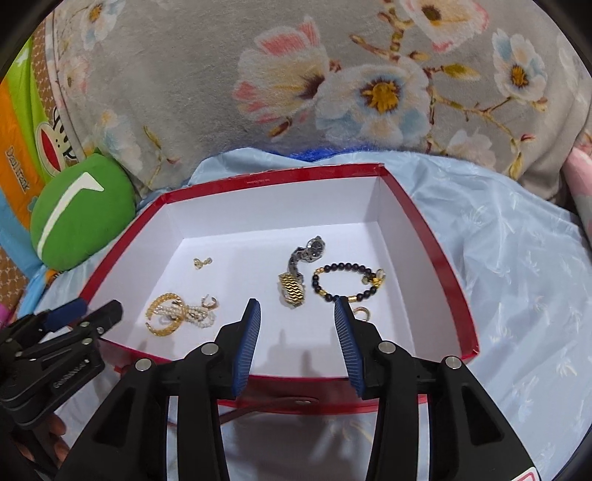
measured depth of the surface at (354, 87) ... 30.8 centimetres
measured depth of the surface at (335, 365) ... 17.6 centimetres
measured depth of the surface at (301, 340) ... 19.9 centimetres
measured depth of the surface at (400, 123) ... 34.5 centimetres
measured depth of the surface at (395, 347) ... 7.4 centimetres
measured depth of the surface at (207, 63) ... 28.0 centimetres
